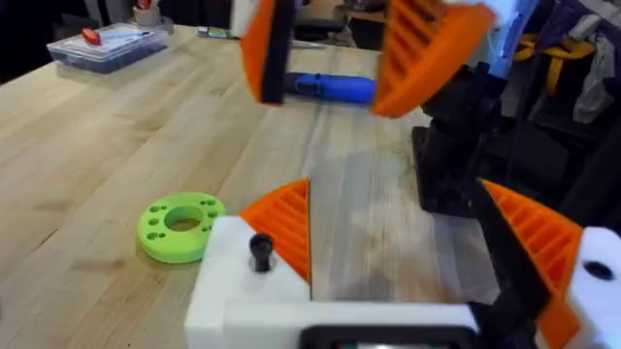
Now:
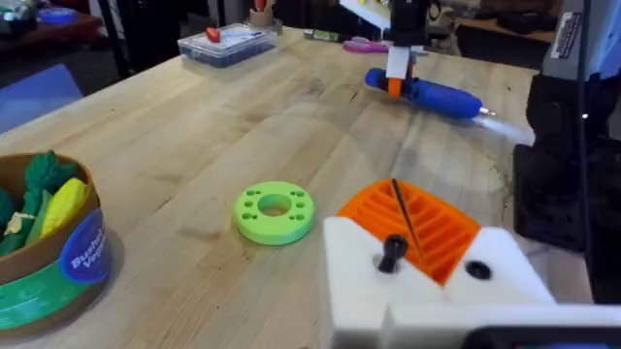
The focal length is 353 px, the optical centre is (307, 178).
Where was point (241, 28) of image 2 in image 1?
[125, 28]
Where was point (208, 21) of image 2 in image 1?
[87, 22]
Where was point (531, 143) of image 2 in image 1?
[426, 125]
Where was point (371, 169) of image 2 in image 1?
[283, 166]
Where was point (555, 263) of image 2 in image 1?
[457, 231]
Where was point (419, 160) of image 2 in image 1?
[329, 151]
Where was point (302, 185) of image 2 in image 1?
[212, 193]
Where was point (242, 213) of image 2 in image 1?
[146, 233]
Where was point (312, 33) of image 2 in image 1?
[207, 31]
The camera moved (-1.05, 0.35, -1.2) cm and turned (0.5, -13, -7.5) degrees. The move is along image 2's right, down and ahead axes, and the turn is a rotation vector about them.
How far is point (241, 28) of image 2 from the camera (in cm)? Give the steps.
Match in image 1: (125, 28)
Lens distortion: small
Corrected for the turn = (125, 28) rotated by (-0.5, 13, 7.5) degrees = (236, 27)
Disparity in x = 236 - 241 = -5 px, too small to triangulate
Depth by eye ~ 85.8 cm
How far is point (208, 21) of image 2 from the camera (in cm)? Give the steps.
Match in image 1: (87, 22)
Lens distortion: small
Corrected for the turn = (87, 22) rotated by (-0.5, 13, 7.5) degrees = (205, 21)
Disparity in x = 205 - 208 = -3 px, too small to triangulate
Depth by eye ~ 241.2 cm
